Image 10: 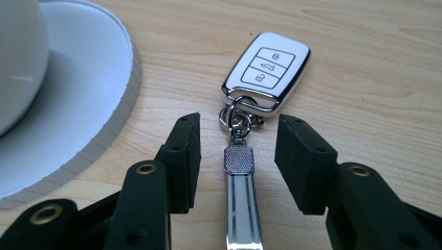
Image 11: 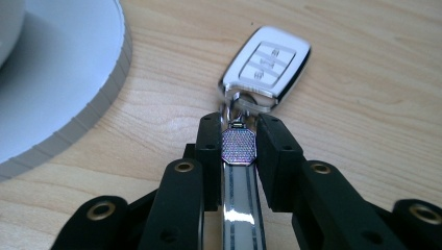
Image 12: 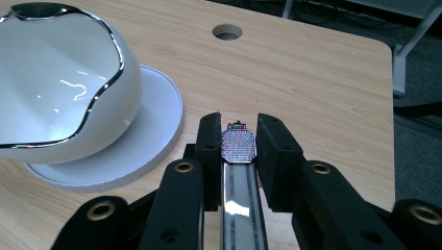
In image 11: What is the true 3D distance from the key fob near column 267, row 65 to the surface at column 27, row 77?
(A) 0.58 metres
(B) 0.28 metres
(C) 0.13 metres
(C) 0.13 metres
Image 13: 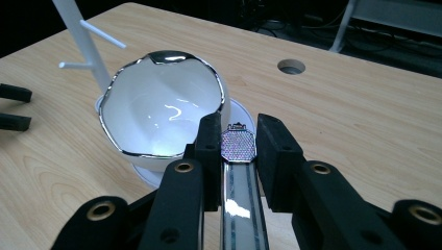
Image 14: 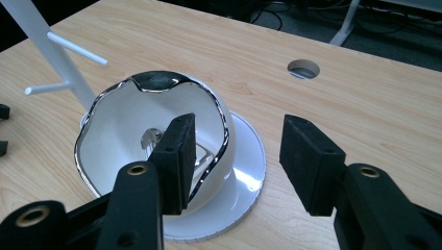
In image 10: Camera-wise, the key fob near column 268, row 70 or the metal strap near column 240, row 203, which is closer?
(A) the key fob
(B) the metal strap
(B) the metal strap
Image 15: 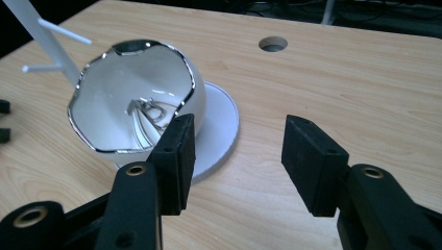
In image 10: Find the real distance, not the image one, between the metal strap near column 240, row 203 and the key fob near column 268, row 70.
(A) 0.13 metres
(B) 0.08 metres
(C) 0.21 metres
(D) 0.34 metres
(B) 0.08 metres
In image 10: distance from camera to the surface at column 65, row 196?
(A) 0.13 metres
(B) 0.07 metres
(A) 0.13 metres
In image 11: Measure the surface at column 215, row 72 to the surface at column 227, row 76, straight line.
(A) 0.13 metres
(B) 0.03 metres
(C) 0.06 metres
(B) 0.03 metres
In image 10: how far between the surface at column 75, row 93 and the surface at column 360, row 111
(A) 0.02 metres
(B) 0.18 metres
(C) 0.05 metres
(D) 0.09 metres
(B) 0.18 metres
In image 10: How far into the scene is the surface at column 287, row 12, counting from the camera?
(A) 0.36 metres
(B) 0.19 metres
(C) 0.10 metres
(B) 0.19 metres
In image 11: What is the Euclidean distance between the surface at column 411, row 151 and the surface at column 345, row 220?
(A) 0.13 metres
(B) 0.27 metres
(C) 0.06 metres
(A) 0.13 metres
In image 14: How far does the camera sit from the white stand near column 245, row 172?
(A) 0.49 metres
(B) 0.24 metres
(B) 0.24 metres
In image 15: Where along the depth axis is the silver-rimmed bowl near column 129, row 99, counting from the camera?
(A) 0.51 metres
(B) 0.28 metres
(B) 0.28 metres
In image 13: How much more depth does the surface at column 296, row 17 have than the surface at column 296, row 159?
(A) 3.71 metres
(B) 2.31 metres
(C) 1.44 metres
(C) 1.44 metres
